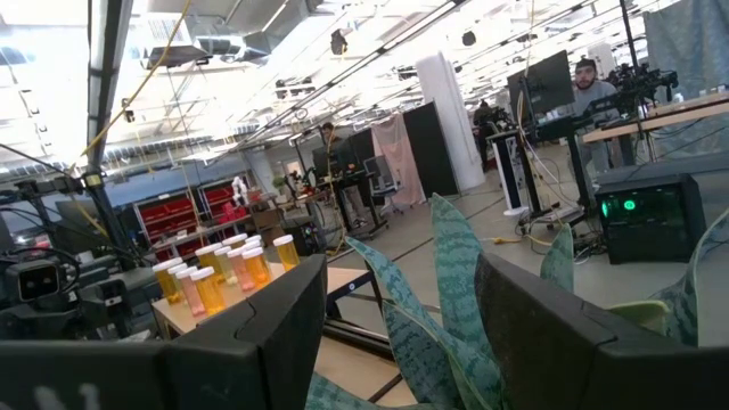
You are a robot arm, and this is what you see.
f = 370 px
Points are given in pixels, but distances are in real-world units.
distance from the point at (261,29) to the point at (379,121) is roughly 6.1 ft
In this image, the depth of the point at (698,220) is roughly 7.1 ft.
Weighing the point at (261,29) against the point at (103,87) for camera distance, the nearer is the point at (103,87).
